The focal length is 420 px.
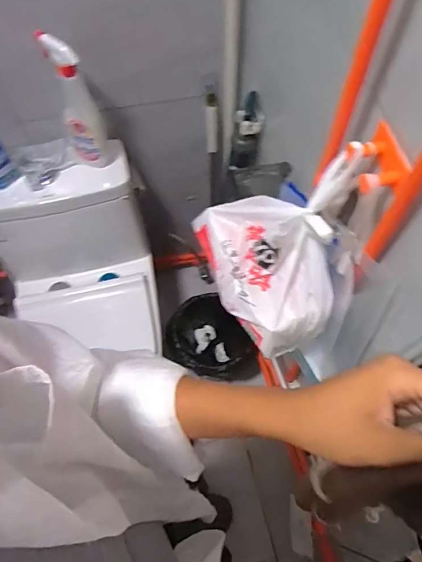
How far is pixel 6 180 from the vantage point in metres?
0.999

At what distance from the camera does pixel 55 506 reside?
209 mm

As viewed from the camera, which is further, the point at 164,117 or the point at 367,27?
the point at 164,117

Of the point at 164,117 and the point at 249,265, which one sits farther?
the point at 164,117

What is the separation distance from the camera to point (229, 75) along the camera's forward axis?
1015 millimetres

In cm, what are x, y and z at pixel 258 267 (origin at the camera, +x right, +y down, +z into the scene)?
(6.9, -1.6, 57.9)

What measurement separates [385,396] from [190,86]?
38.17 inches

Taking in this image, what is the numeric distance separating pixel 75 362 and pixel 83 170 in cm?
79.3

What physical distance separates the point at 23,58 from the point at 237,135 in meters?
0.444

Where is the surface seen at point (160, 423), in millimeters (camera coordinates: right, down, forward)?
(-38, 113, 325)

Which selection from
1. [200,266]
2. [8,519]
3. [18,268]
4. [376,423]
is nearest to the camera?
[8,519]

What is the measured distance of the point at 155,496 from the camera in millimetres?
380

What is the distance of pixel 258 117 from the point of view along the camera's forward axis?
36.79 inches

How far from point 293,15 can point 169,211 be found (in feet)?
2.174

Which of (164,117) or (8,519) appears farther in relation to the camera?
(164,117)

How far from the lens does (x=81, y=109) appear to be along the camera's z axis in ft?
3.008

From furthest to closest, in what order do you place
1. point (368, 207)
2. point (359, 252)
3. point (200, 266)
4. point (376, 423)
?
point (200, 266), point (359, 252), point (368, 207), point (376, 423)

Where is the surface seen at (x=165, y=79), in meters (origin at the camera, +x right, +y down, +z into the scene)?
(-0.102, -0.474, 1.032)

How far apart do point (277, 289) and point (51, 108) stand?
66.7 cm

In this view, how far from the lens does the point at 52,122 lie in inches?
37.73

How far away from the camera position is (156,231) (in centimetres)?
146.3

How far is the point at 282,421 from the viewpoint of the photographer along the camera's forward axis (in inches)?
10.49

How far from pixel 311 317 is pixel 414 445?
0.354 meters
